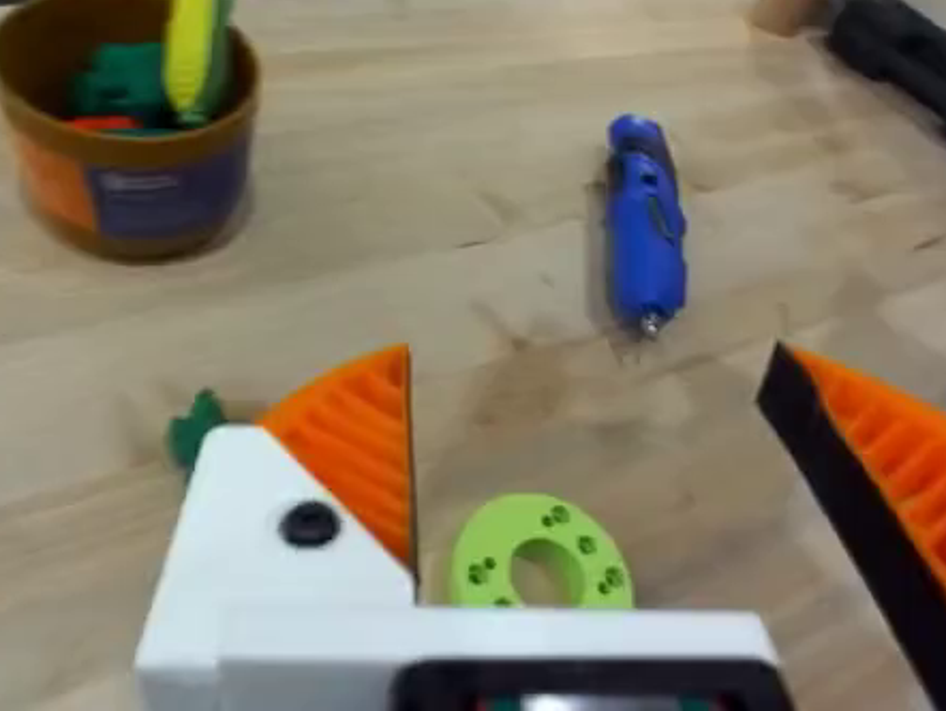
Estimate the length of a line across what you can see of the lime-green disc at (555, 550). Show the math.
Physical span ~ 8.3 cm
Opposite edges: (455, 549), (618, 552)
Span in pixels = sqrt((618 - 455)**2 + (552 - 549)**2) = 163 px
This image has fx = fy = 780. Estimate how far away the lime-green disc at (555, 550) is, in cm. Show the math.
Distance from the camera = focal length * physical span / span in pixels = 780 * 8.3 / 163 = 39.7 cm
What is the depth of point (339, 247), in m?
0.50
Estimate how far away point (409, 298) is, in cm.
48.9
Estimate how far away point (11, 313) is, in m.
0.42
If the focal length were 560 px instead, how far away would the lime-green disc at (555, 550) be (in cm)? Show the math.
Distance from the camera = focal length * physical span / span in pixels = 560 * 8.3 / 163 = 28.5 cm
